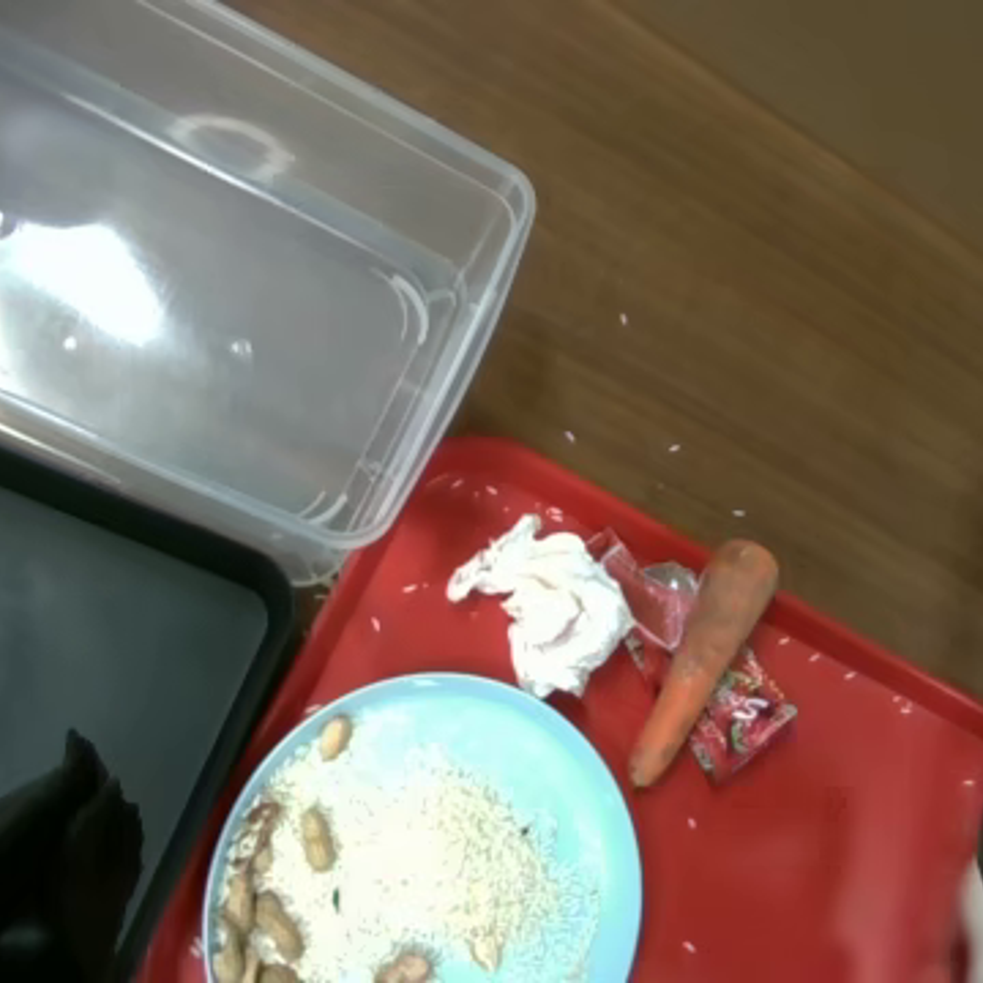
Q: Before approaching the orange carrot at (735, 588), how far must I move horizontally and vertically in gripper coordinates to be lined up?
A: 8.5cm right / 15.8cm down
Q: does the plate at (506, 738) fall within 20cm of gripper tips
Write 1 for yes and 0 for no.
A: 0
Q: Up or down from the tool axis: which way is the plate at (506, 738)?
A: down
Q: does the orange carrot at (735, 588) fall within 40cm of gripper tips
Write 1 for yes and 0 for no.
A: 1
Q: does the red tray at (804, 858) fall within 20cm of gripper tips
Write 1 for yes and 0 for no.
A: 0
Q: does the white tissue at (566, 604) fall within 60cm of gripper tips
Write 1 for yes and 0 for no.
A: 1
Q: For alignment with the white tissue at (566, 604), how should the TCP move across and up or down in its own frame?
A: 0.3cm right / 15.4cm down
